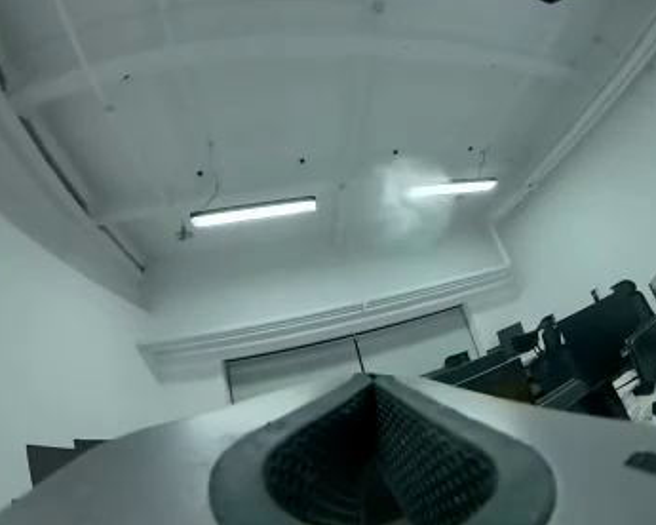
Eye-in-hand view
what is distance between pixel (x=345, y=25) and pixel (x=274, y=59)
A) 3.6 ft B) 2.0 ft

B)

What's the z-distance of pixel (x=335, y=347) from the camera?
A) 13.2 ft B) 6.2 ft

A)

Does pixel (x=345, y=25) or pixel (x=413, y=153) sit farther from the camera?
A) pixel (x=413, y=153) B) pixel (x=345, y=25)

A)

